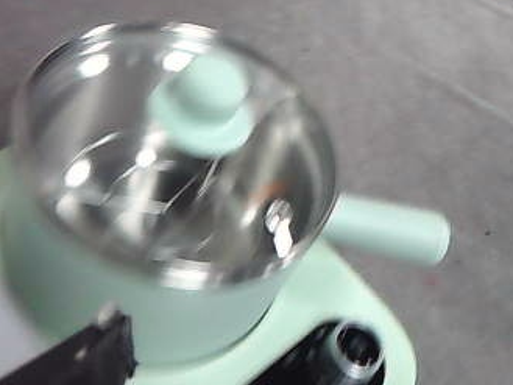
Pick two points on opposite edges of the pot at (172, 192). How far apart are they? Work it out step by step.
True size: about 17.2 cm
Opposite edges: (3, 252), (324, 121)
Size in pixels = sqrt((324 - 3)^2 + (252 - 121)^2) = 347 px
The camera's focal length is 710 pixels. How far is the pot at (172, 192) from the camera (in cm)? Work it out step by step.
Distance = focal length * true size / size in pixels = 710 * 17.2 / 347 = 35.2 cm
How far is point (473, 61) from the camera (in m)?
0.795
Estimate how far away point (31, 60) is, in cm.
53.3
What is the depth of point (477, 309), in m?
0.555
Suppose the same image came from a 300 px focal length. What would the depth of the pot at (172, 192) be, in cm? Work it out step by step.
Distance = focal length * true size / size in pixels = 300 * 17.2 / 347 = 14.9 cm
